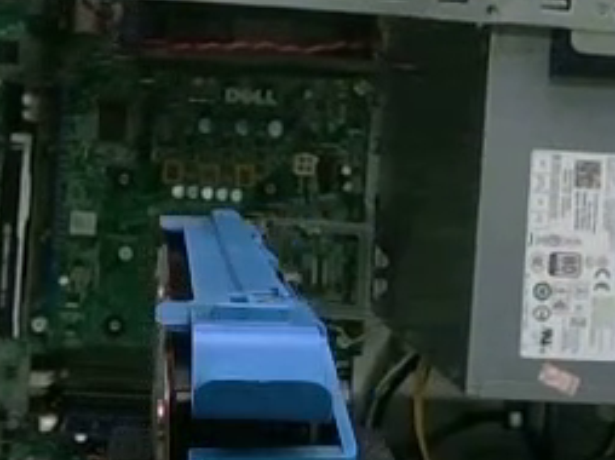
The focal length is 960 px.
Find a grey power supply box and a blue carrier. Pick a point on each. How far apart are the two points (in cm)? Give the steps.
Grey power supply box: at (570, 236), depth ≈ 35.8 cm
Blue carrier: at (255, 405), depth ≈ 12.9 cm
Difference across the image ≈ 13.7 cm
Depth difference = 35.8 - 12.9 = 22.9 cm
Distance = sqrt(difference across the image^2 + depth difference^2) = sqrt(13.7^2 + 22.9^2) = 26.7 cm
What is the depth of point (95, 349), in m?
0.49
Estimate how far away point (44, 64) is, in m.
0.49
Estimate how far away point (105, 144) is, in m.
0.49
